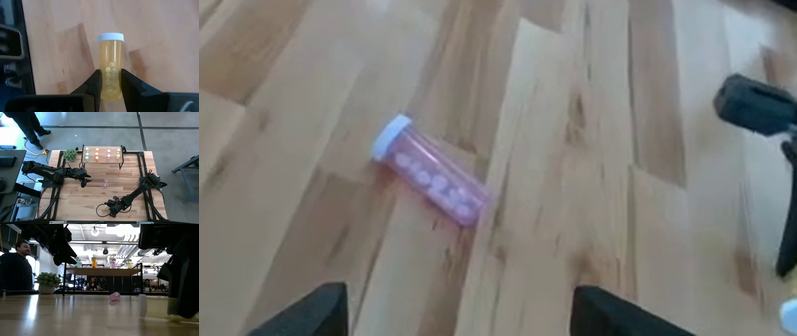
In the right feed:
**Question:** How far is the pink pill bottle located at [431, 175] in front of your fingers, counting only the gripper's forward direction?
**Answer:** The pink pill bottle located at [431, 175] is 18.8 cm ahead.

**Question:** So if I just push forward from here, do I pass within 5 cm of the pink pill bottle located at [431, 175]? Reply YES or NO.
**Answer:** YES

